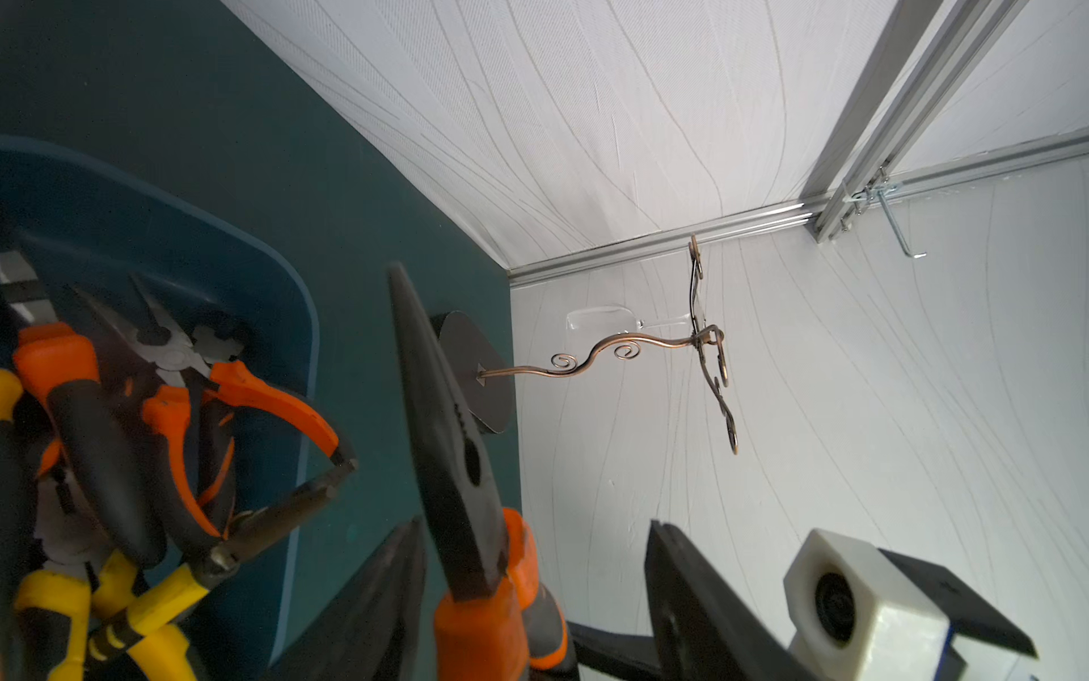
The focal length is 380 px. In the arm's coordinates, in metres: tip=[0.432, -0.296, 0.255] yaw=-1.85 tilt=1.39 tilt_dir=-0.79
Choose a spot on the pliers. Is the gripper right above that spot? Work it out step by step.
Pliers: pixel (228, 384)
Where the gripper would land: (75, 561)
Offset right in the image ≈ 0.017 m
Offset up in the image ≈ 0.078 m
Image right, in the arm's axes = (cos(yaw), sin(yaw)) = (cos(-1.85), sin(-1.85)) = (-0.276, -0.961)
Image up, in the arm's axes = (-sin(yaw), cos(yaw)) = (0.961, -0.276)
Move = offset right × image right + offset up × image up = 0.017 × (-0.276, -0.961) + 0.078 × (0.961, -0.276) = (0.070, -0.038) m
New position = tip + move = (0.432, -0.296) + (0.070, -0.038) = (0.502, -0.334) m
Length of the move = √(0.070² + (-0.038)²) = 0.080 m
Lined up (within 0.02 m)? 0.080 ≥ 0.02, so no
